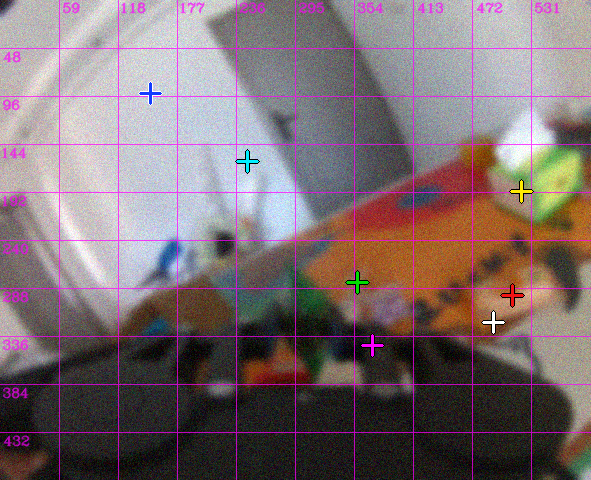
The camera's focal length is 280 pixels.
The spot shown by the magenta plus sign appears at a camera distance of 7.9 cm.
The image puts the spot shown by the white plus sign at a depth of 18.9 cm.
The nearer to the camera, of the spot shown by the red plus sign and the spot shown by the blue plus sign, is the spot shown by the red plus sign.
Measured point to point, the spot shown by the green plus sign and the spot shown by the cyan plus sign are 173.9 cm apart.
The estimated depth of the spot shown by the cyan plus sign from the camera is 190.9 cm.
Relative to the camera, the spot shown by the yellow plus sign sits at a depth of 24.9 cm.
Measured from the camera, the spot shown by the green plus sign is 33.7 cm away.
